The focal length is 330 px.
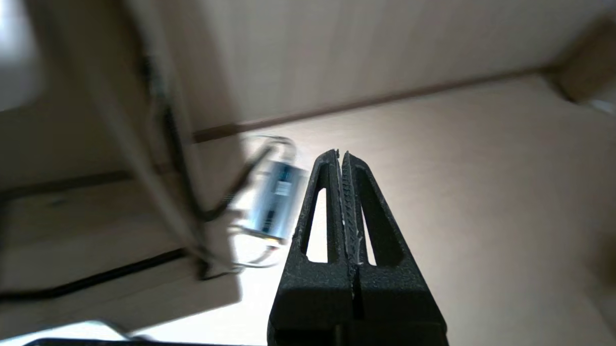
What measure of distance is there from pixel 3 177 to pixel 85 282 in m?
0.301

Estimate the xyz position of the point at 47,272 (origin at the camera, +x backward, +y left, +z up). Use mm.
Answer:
(-753, 603, -231)

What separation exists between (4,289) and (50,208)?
197 millimetres

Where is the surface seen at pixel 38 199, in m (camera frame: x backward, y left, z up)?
(-0.818, 0.676, -0.067)

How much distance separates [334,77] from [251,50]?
27.6cm

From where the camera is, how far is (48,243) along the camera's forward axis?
778 millimetres

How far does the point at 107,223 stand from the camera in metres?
0.817

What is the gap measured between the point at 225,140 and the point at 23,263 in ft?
1.861

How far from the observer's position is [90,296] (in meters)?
0.741

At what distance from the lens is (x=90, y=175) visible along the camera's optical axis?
2.729 ft

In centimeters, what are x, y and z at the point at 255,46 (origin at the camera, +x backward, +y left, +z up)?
(-74.6, 12.0, 29.0)

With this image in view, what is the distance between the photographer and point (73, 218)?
0.812 m

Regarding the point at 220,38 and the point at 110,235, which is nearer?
the point at 220,38

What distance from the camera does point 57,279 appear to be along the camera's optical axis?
2.460 ft

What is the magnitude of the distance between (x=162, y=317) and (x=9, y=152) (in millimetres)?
477

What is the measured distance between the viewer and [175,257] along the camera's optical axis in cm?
80.3

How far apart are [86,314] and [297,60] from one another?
2.523ft

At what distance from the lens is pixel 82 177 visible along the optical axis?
0.833 metres

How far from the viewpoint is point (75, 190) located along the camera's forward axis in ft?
2.757
